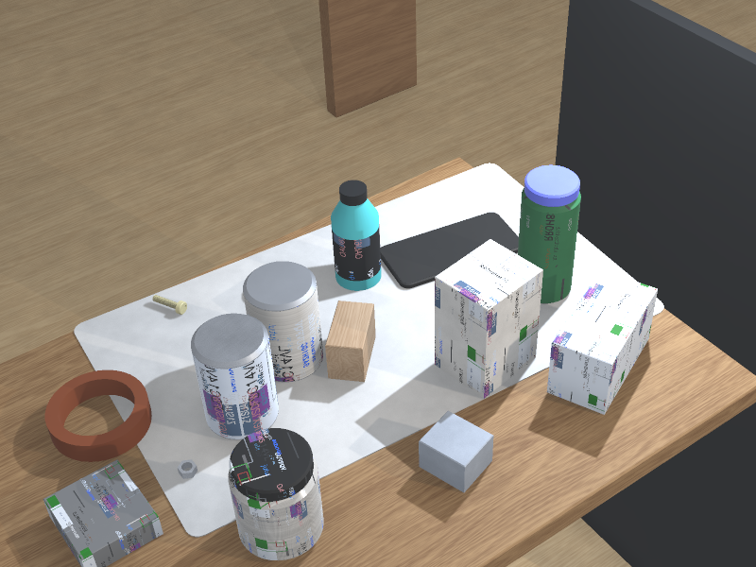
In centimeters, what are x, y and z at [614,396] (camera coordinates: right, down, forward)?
(24.0, 11.5, 111.1)

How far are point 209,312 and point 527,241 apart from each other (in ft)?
1.190

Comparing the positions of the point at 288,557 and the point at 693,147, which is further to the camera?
the point at 693,147

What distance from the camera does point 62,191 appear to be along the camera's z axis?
9.044 ft

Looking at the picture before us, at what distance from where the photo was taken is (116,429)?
3.520ft

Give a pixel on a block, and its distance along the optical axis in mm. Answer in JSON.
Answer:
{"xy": [455, 451], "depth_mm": 1019}

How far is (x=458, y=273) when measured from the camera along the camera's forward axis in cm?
107.5

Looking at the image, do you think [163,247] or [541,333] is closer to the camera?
[541,333]

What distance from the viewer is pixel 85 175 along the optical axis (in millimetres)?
2805

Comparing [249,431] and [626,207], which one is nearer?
[249,431]

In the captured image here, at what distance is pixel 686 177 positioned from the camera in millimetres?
1371

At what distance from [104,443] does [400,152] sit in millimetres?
1866

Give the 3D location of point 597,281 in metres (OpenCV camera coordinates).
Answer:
(0.228, -0.002, 1.136)

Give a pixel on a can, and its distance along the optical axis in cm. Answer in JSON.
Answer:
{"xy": [235, 375], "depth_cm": 102.4}

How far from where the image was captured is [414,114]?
9.714 feet

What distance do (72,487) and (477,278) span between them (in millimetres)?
431

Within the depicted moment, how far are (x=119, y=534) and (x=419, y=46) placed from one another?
8.079 feet

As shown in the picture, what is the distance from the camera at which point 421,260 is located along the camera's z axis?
4.171 ft

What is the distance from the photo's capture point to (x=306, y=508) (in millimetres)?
946
